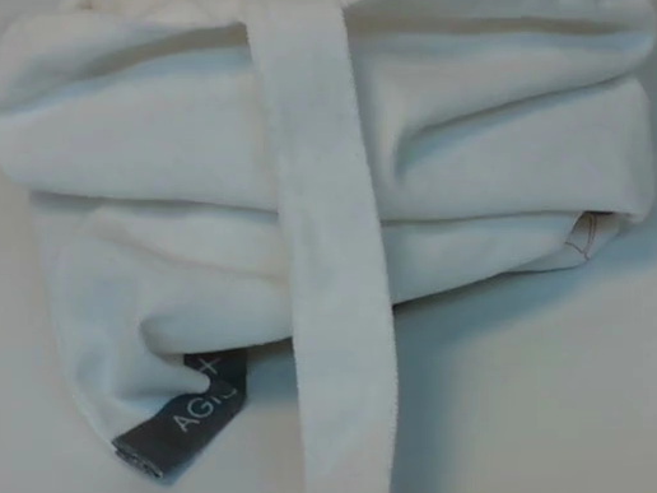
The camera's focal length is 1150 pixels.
Prompt: Could you estimate how far the point at column 404, row 362 is from the camera?
Response: Somewhere near 332 millimetres.

Prompt: The point at column 189, row 64 is less than 480 millimetres from camera, true? (Y/N)
Response: Y.

Prompt: The point at column 420, row 400 and the point at column 318, row 376: which of them is farther from the lens?
Response: I think the point at column 420, row 400.

Prompt: How distant is the point at column 651, row 451 from the point at column 189, row 64?
Response: ~155 millimetres

Prompt: camera distance: the point at column 537, row 305 less than the point at column 222, row 88? (Y/N)
Response: N.

Prompt: Quick check: how far is the point at column 404, row 362 from the point at column 420, row 400?
Response: That's roughly 16 millimetres.

Prompt: What's the z-distance of the point at column 651, row 451 from the camera?
Response: The point at column 651, row 451 sits about 298 millimetres away.

